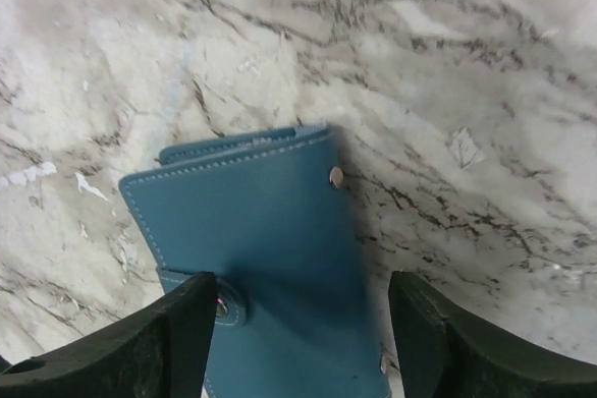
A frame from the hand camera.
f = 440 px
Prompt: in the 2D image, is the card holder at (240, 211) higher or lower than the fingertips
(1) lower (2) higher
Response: 2

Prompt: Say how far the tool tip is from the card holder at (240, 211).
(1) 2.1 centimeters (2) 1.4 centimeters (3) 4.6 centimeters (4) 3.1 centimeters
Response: 4

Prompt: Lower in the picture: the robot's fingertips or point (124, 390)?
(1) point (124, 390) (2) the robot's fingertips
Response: 1

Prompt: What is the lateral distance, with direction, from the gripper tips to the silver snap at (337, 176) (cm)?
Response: Right 1.1 centimeters.

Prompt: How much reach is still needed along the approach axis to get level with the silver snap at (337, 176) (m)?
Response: 0.015 meters.

